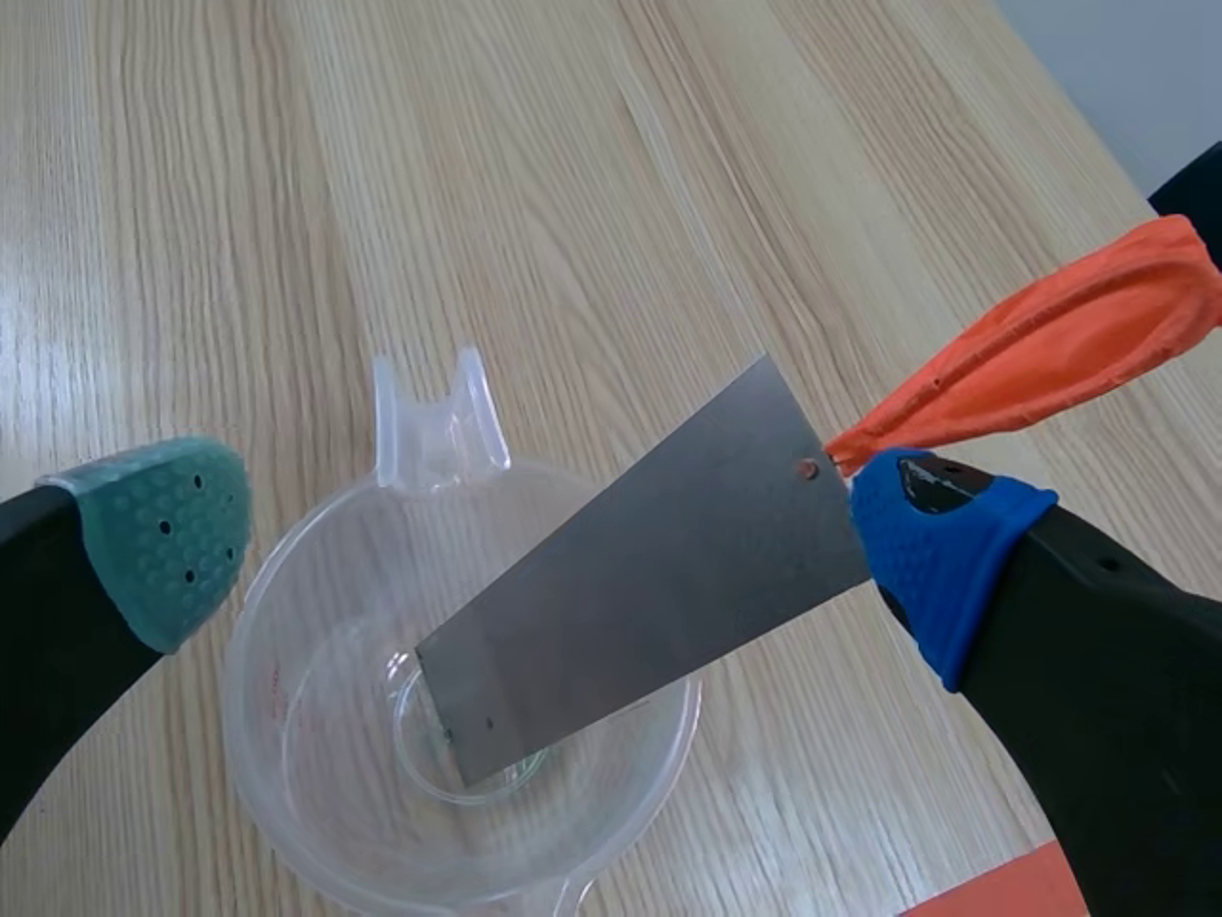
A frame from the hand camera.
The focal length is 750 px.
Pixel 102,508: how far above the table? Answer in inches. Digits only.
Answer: 6.5
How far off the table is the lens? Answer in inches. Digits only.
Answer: 9.8
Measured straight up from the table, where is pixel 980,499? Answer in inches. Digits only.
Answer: 7.0
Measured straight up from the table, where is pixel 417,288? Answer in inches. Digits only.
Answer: 0.0
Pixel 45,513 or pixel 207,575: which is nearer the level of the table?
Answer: pixel 207,575
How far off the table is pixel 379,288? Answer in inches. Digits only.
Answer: 0.0
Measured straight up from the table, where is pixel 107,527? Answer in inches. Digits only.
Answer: 6.4
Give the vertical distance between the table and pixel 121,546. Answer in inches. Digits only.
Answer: 6.3
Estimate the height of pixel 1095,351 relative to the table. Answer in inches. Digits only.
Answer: 7.0
